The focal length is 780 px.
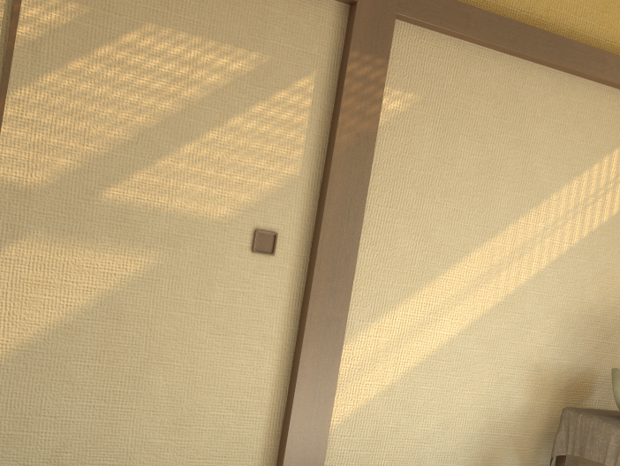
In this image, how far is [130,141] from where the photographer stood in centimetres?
315

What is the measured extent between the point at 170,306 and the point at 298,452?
0.83 metres

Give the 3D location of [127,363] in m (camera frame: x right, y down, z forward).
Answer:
(-0.73, 0.52, 3.16)

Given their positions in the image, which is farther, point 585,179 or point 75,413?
point 585,179

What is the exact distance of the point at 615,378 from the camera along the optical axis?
3.56 m

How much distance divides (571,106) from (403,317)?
1.38 metres

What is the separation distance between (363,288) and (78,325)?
1.21 meters

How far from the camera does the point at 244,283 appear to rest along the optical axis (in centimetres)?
332

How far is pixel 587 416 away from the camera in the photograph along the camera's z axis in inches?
140

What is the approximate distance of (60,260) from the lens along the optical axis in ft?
10.1

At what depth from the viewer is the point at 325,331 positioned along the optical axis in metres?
3.36

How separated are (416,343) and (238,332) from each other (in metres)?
0.85

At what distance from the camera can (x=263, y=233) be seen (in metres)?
3.34

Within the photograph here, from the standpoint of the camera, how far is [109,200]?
3130mm

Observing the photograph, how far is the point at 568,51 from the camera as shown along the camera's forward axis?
148 inches

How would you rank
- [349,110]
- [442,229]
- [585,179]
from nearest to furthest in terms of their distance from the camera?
[349,110], [442,229], [585,179]

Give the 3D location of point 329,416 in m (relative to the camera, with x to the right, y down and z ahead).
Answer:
(0.09, 0.80, 3.37)

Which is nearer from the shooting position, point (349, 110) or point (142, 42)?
point (142, 42)

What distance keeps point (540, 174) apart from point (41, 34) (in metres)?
2.31

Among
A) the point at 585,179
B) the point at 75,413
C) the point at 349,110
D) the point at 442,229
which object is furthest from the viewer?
the point at 585,179

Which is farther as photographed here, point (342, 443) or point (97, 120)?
point (342, 443)

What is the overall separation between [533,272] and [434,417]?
0.87 meters

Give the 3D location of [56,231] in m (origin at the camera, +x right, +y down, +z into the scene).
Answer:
(-0.96, 0.00, 3.07)
